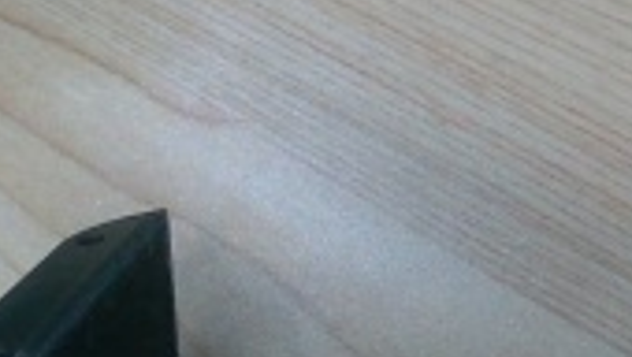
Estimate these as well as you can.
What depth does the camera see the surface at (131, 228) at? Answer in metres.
0.085 metres
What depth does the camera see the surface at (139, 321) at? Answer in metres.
0.081 metres
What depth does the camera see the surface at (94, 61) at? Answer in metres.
0.133 metres
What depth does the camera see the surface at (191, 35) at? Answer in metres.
0.134 metres
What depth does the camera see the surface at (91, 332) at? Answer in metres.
0.071 metres
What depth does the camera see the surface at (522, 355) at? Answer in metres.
0.101 metres
